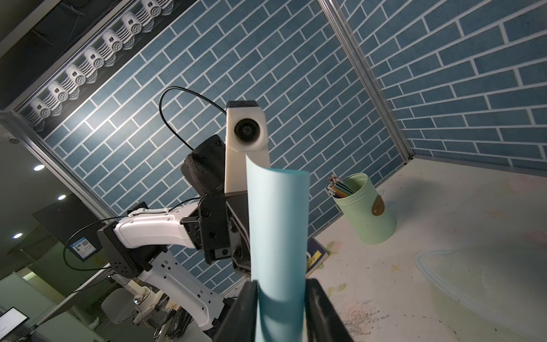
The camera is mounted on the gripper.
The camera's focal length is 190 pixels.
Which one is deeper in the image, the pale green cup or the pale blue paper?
the pale green cup
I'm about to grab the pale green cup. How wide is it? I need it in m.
I'd say 0.098 m.
